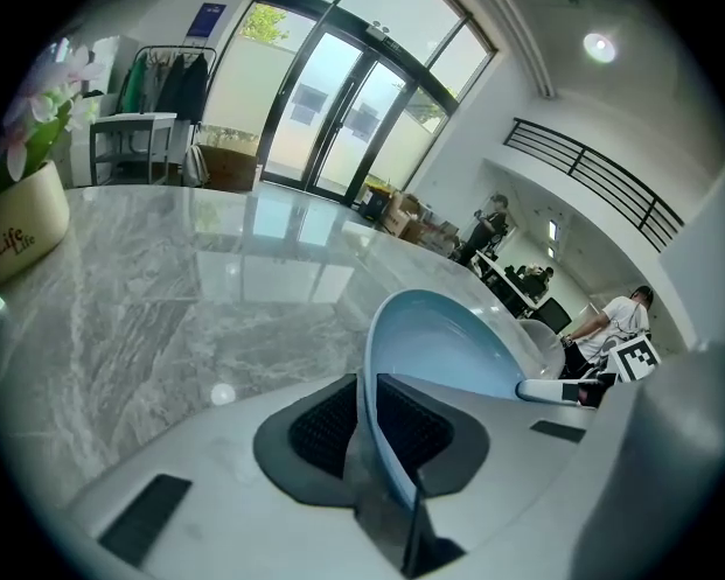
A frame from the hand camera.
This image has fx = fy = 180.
Next, the distance between the surface at (493,320) and the surface at (314,268).
[A] 41.5 cm [B] 80.1 cm [C] 298.7 cm [D] 154.7 cm
A
Depth estimate for the surface at (328,346), please.
[A] 48.5 cm [B] 25.6 cm [C] 13.5 cm [D] 7.1 cm
C
Work out how far the surface at (493,320) is from the camera's viewpoint.
[A] 36.3 cm [B] 16.8 cm
A
From this vantage point, how far off is the surface at (503,261)?
[A] 523.0 cm [B] 1035.1 cm
A
